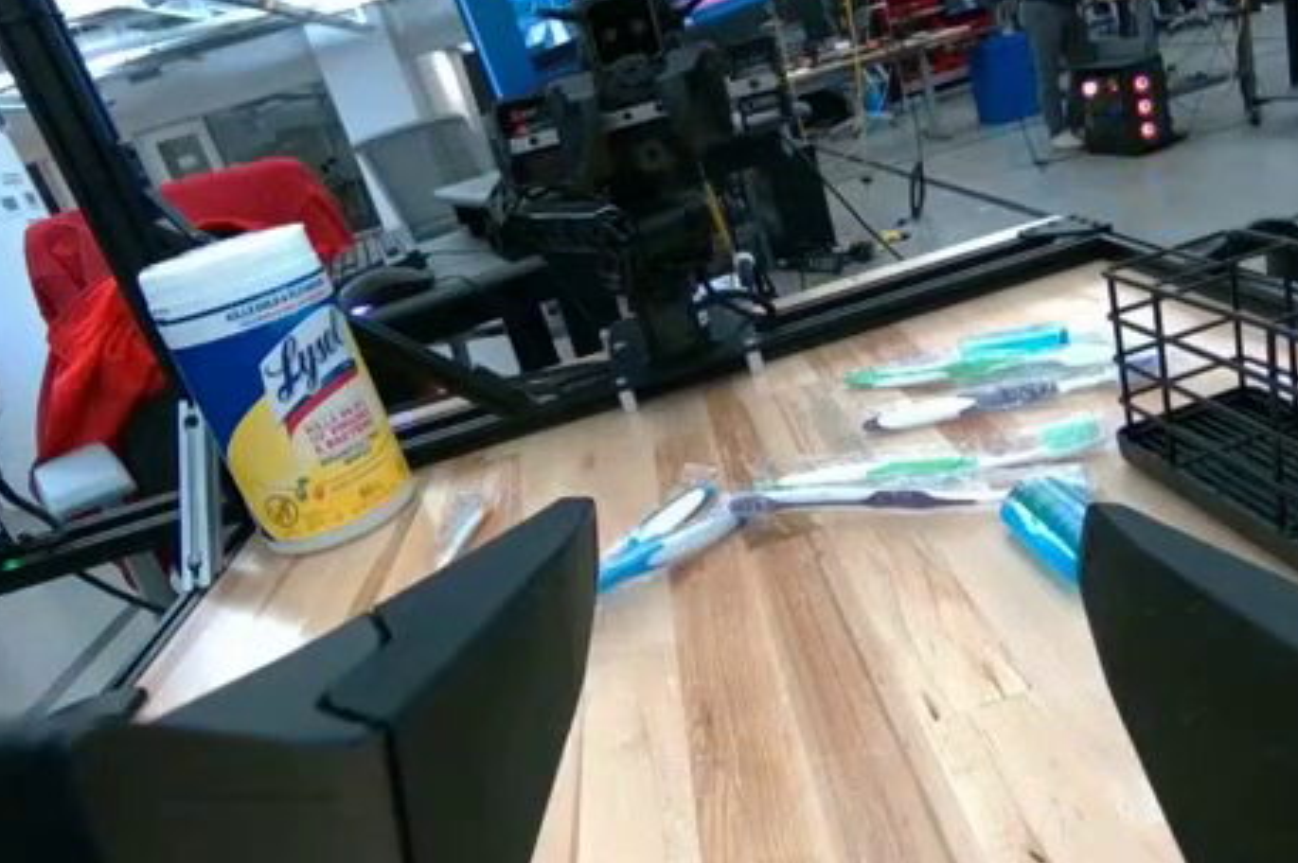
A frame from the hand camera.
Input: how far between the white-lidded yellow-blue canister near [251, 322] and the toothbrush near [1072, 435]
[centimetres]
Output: 50.9 cm.
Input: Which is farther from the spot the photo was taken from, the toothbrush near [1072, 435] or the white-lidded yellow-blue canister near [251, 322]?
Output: The white-lidded yellow-blue canister.
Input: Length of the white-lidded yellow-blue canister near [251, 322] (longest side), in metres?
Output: 0.214 m.
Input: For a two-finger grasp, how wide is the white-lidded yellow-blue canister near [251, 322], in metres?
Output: 0.106 m.
